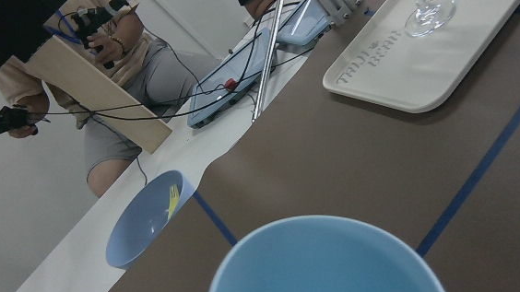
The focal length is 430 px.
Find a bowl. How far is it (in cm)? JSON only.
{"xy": [144, 217], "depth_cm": 82.8}
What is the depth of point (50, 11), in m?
1.041
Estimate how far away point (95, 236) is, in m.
1.103
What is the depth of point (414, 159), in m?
0.422
